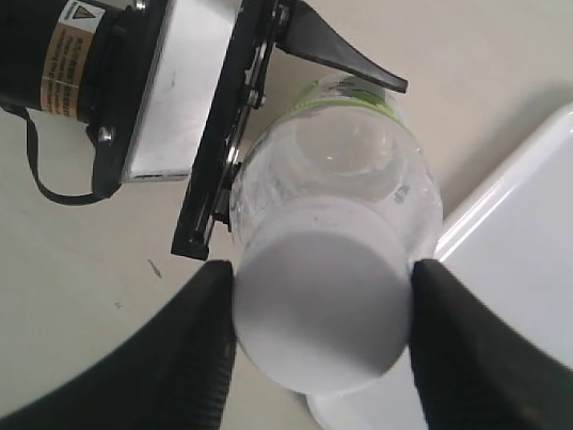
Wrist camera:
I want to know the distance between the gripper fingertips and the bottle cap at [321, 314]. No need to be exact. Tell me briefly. Distance from the claw tips to the bottle cap at [321, 314] is estimated at 2 cm.
